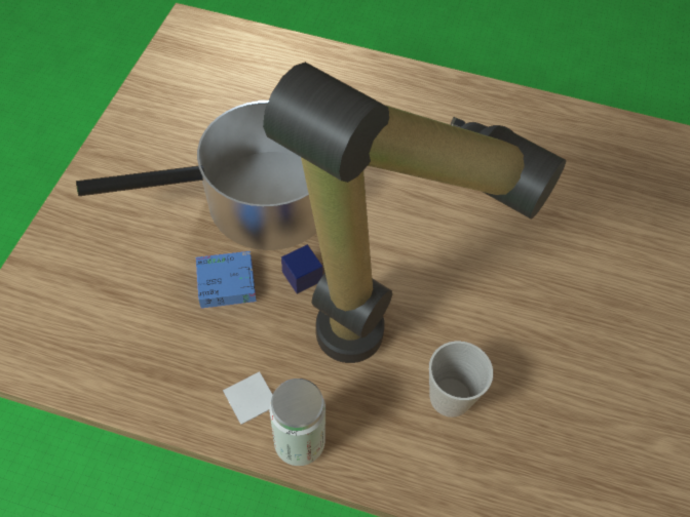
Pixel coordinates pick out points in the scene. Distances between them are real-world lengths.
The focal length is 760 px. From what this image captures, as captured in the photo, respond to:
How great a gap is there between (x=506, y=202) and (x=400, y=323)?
0.336 metres

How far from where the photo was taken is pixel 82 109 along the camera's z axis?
2375mm

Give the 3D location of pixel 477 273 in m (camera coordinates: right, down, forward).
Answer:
(0.199, 0.022, 1.141)

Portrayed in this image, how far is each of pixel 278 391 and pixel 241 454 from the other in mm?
151

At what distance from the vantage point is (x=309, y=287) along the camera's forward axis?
111.7cm

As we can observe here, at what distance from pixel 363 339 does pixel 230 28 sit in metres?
0.697

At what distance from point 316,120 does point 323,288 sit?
0.392 metres

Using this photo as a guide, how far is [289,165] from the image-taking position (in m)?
1.237

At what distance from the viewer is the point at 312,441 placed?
2.981ft

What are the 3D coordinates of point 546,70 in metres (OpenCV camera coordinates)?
(0.672, -0.628, 2.535)

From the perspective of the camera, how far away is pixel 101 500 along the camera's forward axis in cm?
173.6

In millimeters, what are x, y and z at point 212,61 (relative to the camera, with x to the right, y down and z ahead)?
(-237, -353, 1366)

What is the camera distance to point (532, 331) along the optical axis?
1.090 meters

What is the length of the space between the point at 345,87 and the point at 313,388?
394 millimetres

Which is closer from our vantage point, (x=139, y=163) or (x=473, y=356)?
(x=473, y=356)

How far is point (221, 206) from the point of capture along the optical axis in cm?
109.3

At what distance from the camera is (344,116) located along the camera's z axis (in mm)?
601

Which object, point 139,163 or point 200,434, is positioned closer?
point 200,434

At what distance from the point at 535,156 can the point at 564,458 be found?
43.0 centimetres

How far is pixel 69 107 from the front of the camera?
7.802 ft
